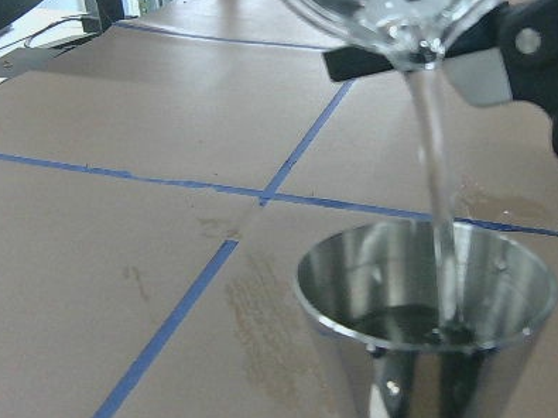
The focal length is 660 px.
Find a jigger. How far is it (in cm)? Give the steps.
Pixel: (423, 394)
Opposite edges: (319, 355), (529, 355)
Size in the image = 529 − 319 = 210 px
Physical size ≈ 5.2 cm
Depth = focal length × physical size / size in the image = 660 × 5.2 / 210 = 16.3 cm
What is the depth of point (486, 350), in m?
0.15
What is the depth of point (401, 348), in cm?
14.9
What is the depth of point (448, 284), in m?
0.19
